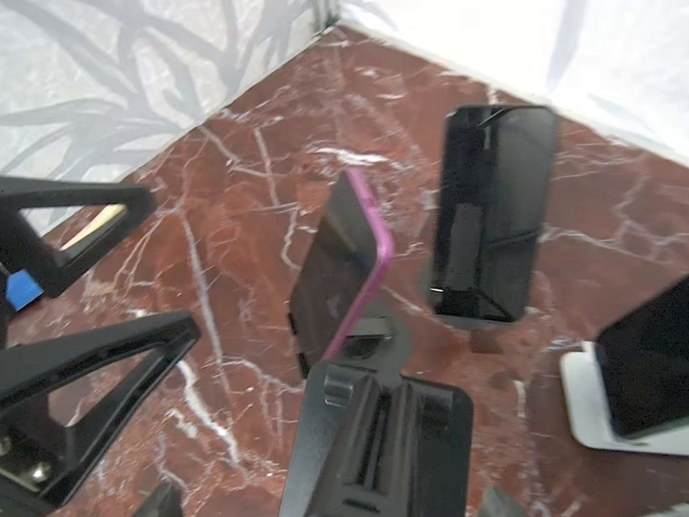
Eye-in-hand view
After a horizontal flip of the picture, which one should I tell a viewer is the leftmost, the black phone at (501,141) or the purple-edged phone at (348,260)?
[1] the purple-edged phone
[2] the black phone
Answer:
2
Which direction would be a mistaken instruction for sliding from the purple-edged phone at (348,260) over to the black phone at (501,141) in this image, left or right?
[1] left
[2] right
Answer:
1
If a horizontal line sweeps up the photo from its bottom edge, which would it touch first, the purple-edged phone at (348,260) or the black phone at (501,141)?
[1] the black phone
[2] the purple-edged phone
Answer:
2
